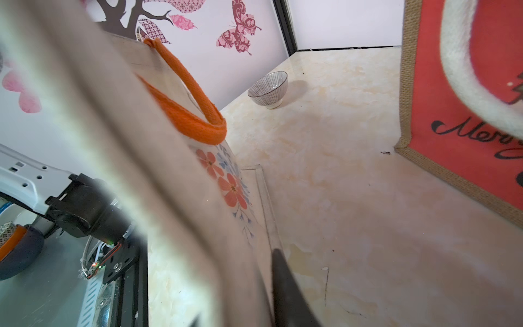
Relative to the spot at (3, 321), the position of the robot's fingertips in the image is higher.
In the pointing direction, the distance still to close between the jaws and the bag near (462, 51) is 8.6 centimetres.
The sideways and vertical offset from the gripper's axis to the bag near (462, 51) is 14.6 centimetres right and 9.2 centimetres up.
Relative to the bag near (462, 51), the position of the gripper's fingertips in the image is lower.
